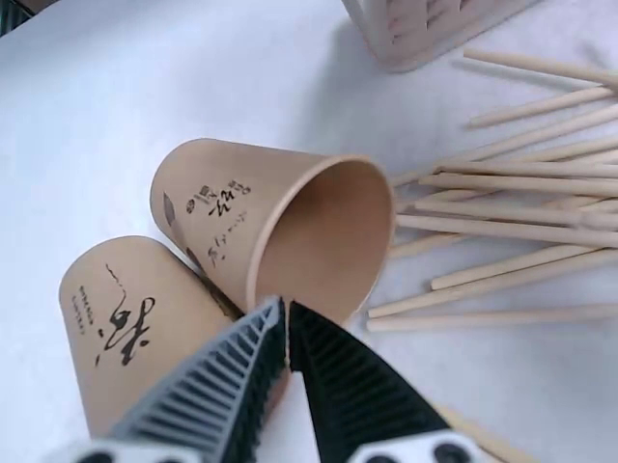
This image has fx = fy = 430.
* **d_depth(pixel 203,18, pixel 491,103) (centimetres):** 10.4
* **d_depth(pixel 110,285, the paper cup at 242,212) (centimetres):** 2.8
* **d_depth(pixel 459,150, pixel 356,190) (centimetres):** 3.1
